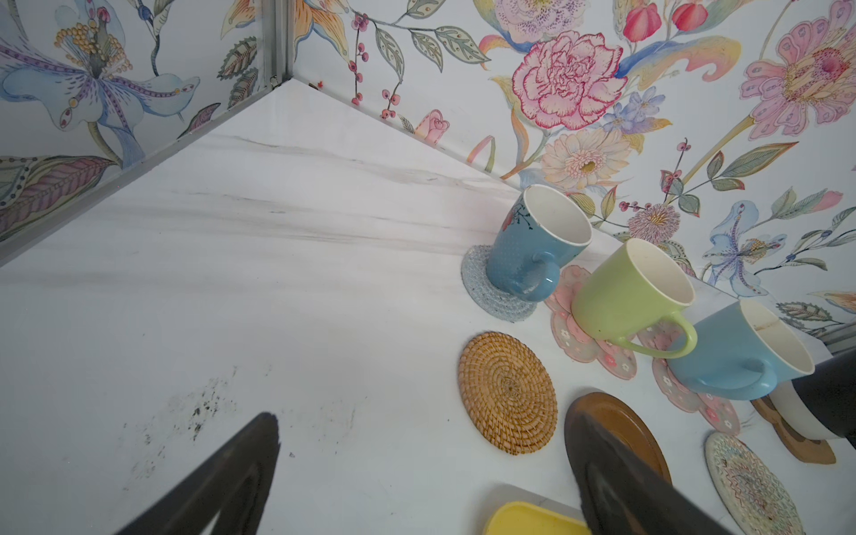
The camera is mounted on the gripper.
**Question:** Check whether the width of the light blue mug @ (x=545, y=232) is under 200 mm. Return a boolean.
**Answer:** True

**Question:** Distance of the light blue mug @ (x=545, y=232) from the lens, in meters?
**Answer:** Its depth is about 0.282 m.

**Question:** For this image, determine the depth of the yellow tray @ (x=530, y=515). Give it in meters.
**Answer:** Roughly 0.231 m from the viewpoint.

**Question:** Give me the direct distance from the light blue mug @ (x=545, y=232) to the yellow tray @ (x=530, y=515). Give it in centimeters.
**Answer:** roughly 21.6 cm

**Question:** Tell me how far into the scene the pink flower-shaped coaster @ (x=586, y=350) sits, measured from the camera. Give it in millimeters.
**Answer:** Depth: 365 mm.

